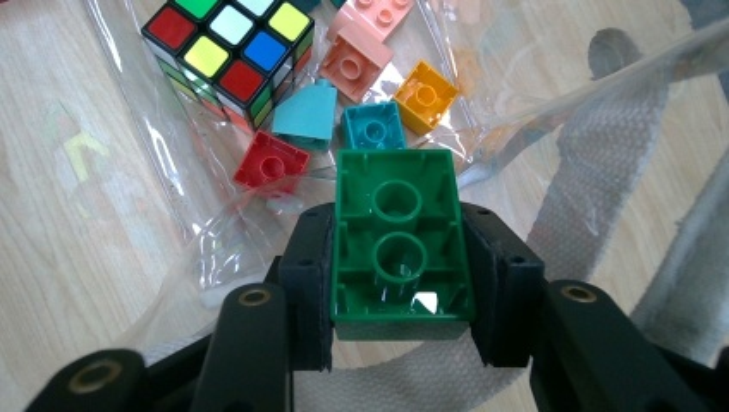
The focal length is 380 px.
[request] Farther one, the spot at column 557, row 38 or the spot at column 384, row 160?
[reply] The spot at column 557, row 38 is further.
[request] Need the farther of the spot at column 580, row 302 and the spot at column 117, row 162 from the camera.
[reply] The spot at column 117, row 162 is more distant.
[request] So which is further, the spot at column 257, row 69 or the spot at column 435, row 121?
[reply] Farther: the spot at column 435, row 121
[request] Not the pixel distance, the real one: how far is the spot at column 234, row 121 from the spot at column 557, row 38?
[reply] Best guess: 24.2 centimetres.
